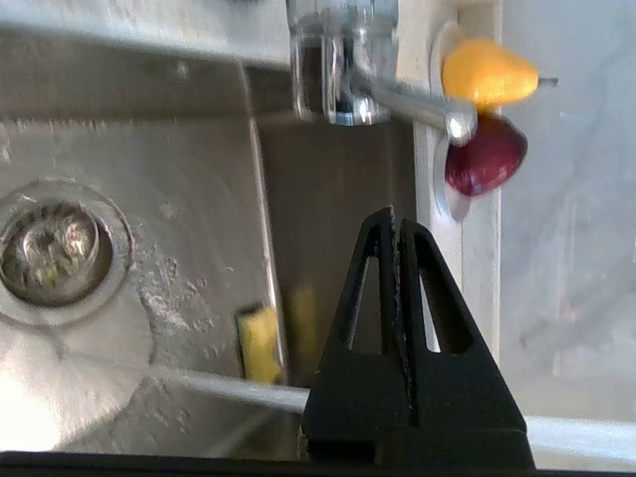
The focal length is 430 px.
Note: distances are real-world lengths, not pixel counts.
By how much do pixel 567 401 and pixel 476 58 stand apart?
17.57 inches

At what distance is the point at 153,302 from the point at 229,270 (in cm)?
10.0

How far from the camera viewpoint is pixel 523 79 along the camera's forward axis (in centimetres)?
45.6

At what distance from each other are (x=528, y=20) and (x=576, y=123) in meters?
0.131

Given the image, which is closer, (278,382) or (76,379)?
(76,379)

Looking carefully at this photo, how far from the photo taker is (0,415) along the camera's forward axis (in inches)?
12.37

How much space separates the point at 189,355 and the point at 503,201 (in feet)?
1.353

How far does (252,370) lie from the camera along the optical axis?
527 millimetres

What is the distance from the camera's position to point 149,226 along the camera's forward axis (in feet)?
1.327

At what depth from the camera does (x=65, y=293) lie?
13.57 inches

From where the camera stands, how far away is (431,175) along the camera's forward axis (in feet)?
1.487

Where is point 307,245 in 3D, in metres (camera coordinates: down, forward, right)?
(0.009, 0.535, -0.012)

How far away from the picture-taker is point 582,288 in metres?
0.502

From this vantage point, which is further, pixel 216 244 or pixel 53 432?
pixel 216 244

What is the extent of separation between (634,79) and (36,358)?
2.007 feet

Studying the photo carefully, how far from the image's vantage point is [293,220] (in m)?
0.535

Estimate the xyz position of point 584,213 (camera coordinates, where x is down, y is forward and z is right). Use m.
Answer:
(-0.029, 0.485, 0.315)

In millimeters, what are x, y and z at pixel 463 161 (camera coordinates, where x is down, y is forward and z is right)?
(-82, 453, 156)

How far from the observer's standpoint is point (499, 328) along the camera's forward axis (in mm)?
565

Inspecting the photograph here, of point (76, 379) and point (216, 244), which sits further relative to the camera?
point (216, 244)

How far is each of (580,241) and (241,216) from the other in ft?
1.327
